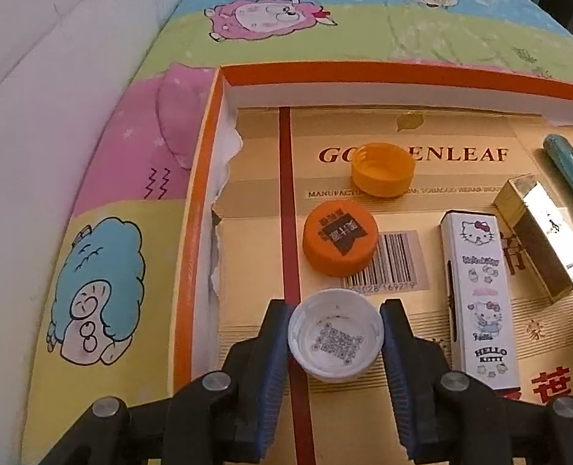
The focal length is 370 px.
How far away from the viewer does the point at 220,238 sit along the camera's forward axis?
158mm

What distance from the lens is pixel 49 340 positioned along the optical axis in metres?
0.140

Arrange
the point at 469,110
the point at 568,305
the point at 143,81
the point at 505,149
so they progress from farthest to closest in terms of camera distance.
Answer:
the point at 143,81, the point at 469,110, the point at 505,149, the point at 568,305

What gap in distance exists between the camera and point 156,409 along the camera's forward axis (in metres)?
0.075

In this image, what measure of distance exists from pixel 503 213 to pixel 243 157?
13.5 cm

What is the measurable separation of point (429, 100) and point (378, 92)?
34 millimetres

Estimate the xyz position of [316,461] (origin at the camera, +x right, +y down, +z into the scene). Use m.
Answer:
(0.008, 0.079, 0.112)

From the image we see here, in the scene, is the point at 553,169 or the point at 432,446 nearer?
the point at 432,446

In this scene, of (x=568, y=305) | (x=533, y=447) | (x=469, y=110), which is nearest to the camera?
(x=533, y=447)

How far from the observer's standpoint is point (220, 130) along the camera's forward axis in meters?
0.191

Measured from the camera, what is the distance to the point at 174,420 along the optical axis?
66 millimetres

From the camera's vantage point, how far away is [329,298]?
4.73 inches

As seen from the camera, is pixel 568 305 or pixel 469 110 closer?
pixel 568 305

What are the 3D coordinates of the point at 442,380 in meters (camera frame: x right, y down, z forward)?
(0.033, 0.033, 0.073)

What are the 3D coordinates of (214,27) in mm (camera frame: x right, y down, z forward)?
(-72, -185, 300)

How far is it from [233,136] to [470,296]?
0.148m

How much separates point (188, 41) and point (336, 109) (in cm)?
16.5

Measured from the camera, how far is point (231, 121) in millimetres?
209

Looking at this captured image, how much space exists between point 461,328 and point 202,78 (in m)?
0.226

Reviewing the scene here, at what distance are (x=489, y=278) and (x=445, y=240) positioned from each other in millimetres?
26

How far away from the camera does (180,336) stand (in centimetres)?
11.2

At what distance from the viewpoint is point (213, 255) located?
153 millimetres

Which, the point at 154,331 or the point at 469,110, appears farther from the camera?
the point at 469,110
